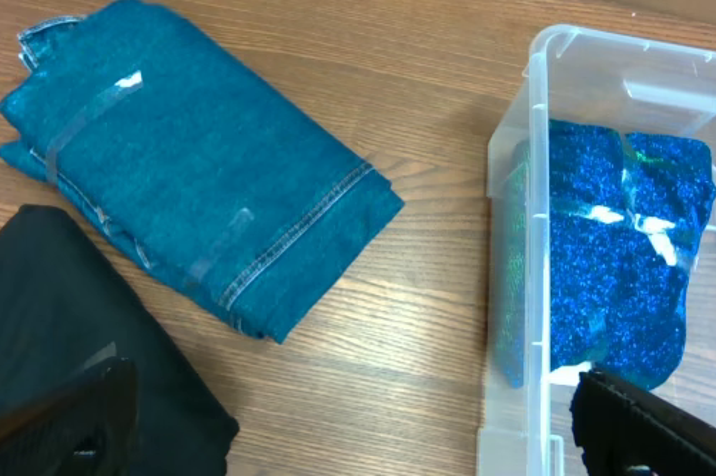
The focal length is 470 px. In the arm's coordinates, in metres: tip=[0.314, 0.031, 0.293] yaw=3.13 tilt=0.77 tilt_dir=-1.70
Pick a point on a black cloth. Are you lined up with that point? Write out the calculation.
Black cloth: at (36, 311)
Going straight down, the gripper lands at: (314, 372)
Error right in the image ≈ -0.199 m
Error up in the image ≈ 0.039 m
Image right, in the arm's axes = (cos(yaw), sin(yaw)) = (cos(3.13), sin(3.13)) = (-1.000, 0.012)
Image up, in the arm's axes = (-sin(yaw), cos(yaw)) = (-0.012, -1.000)
Move = error right * image right + error up * image up = -0.199 * (-1.000, 0.012) + 0.039 * (-0.012, -1.000) = (0.199, -0.041) m
Target = tip + move = (0.314, 0.031) + (0.199, -0.041) = (0.513, -0.010) m
Distance to move = sqrt(0.199^2 + (-0.041)^2) = 0.203 m
Lined up (within 0.02 m)? 0.203 >= 0.02, so no
